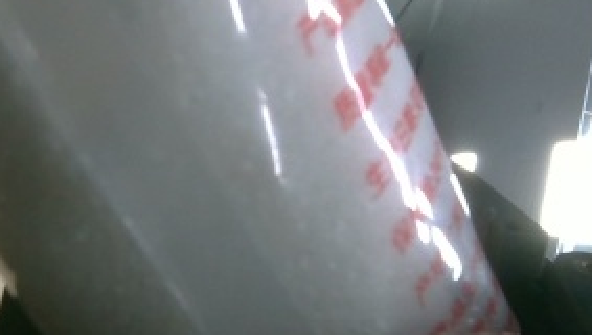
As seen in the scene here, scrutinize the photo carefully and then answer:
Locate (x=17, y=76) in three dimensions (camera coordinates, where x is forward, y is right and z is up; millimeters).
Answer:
(42, -28, 9)

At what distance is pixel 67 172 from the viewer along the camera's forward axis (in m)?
0.046

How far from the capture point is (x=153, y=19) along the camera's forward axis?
4.5 cm

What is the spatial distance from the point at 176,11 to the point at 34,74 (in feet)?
0.051

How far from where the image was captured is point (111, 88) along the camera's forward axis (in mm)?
45

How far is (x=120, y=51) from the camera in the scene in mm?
45

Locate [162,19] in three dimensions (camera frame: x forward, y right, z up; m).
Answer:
(0.045, -0.014, 0.015)

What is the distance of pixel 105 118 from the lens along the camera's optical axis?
0.150ft

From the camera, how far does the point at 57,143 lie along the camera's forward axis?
1.77 inches

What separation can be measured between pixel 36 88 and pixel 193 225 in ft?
0.072

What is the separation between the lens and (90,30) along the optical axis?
43mm

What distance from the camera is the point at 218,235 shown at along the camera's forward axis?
0.173 feet

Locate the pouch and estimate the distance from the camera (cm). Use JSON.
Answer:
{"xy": [226, 164], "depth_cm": 5.1}
